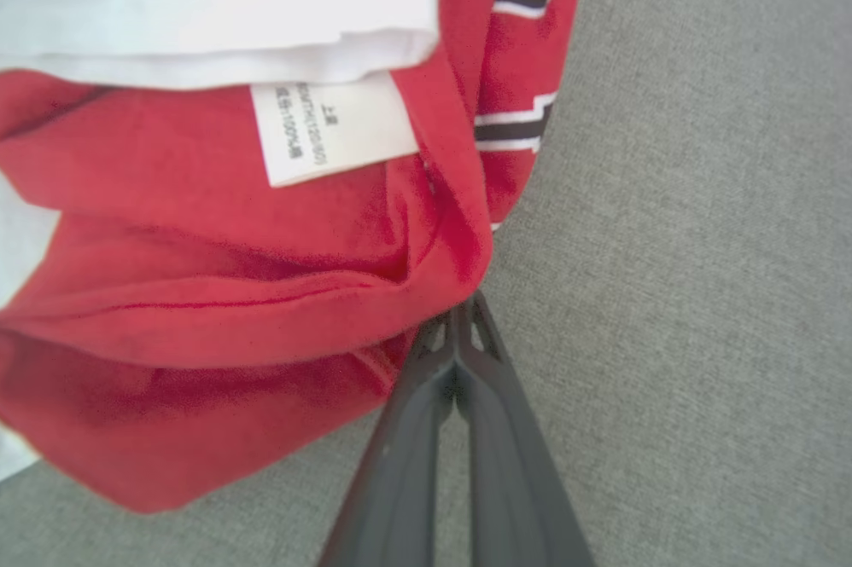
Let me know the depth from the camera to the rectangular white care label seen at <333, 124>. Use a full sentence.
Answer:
The photo places the rectangular white care label seen at <333, 124> at a depth of 88 mm.
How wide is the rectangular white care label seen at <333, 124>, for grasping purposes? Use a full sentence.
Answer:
The rectangular white care label seen at <333, 124> measures 18 mm across.
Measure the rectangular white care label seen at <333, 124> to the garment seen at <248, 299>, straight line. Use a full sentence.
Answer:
Going straight from the rectangular white care label seen at <333, 124> to the garment seen at <248, 299> covers 39 mm.
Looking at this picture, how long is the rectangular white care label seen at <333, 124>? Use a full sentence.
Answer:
Based on the photo, the length of the rectangular white care label seen at <333, 124> is estimated at 31 mm.
